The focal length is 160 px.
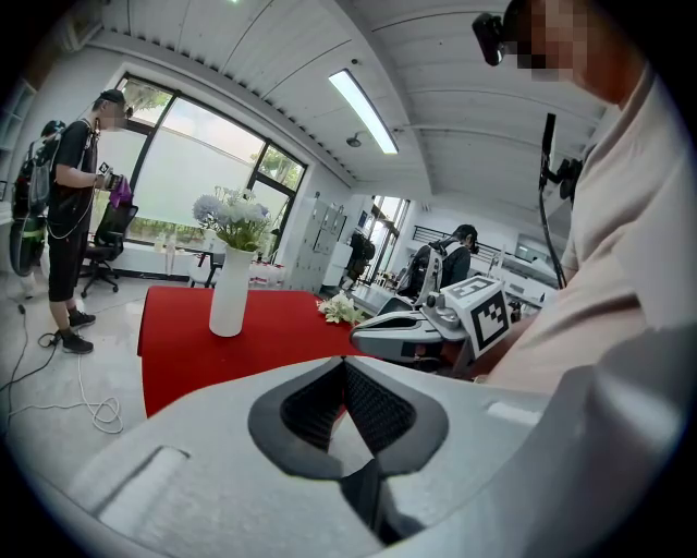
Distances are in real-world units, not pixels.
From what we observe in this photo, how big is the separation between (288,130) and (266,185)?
3.462 ft

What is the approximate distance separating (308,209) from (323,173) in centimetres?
103.2

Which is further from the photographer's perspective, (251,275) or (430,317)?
(251,275)

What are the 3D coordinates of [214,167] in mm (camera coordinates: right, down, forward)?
(-2034, -1702, 1875)

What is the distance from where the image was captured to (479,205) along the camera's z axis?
7.724 ft

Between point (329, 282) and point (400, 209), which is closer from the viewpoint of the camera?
point (329, 282)

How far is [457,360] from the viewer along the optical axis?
0.149m

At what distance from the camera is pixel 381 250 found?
17.270 feet

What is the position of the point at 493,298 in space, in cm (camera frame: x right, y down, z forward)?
(16.2, 2.3, 14.3)

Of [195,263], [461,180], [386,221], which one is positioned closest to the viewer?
[195,263]

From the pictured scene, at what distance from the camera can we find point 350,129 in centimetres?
198.4

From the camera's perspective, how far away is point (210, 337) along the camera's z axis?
0.343m

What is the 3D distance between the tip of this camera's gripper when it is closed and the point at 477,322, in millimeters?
136

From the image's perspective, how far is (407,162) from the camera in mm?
2334

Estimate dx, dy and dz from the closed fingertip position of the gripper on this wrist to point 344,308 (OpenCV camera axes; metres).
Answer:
(-0.010, 0.099, 0.658)

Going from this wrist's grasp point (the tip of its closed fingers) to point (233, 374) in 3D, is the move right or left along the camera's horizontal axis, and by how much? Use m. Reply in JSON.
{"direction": "left", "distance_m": 0.242}

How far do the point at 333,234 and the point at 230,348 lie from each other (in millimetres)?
3198

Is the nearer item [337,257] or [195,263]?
[195,263]

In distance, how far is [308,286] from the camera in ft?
10.946

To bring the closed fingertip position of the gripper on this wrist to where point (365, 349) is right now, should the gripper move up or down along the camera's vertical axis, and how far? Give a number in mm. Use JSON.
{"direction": "down", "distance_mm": 30}

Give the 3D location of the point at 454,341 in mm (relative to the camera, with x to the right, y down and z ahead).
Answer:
(116, 69, 149)

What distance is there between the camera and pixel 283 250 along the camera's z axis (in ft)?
10.218

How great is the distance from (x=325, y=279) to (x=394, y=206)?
11.377 ft

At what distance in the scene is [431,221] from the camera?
220.75 inches

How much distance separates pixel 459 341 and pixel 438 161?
9.461 feet

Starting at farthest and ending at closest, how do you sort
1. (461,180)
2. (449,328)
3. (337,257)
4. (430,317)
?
(337,257), (461,180), (430,317), (449,328)

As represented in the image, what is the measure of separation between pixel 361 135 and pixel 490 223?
6.065 m
